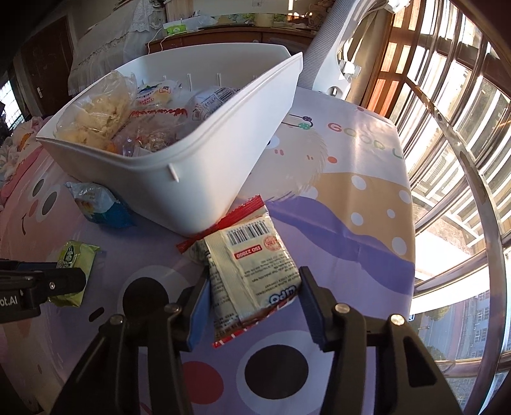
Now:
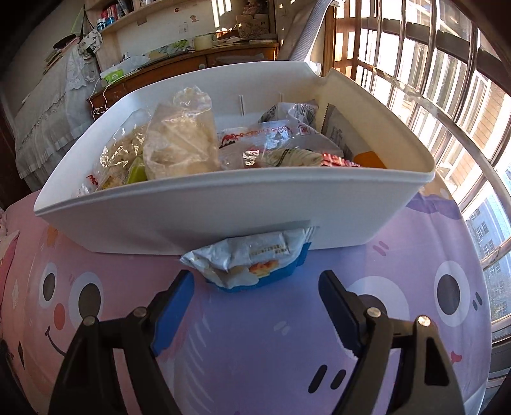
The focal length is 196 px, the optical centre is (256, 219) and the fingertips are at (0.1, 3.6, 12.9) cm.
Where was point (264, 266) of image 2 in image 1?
[86, 204]
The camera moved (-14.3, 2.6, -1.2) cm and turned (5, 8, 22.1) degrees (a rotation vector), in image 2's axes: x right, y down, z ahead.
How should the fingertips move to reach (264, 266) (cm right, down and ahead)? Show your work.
In image 1: (86, 204)
Lens distortion: too large to triangulate
Depth by eye ≈ 10.1 cm
Right of the camera = (x − centre x) × depth / focal length = (264 − 256) × 10.1 / 196 = 0.4 cm
Down from the camera = (y − centre y) × depth / focal length = (266 − 219) × 10.1 / 196 = 2.4 cm
Offset = (right, down, depth) − fingertips = (0.4, 2.4, 10.1) − (0.1, 3.6, 12.9) = (0.3, -1.2, -2.8) cm
Would the fingertips close on that exact spot? no
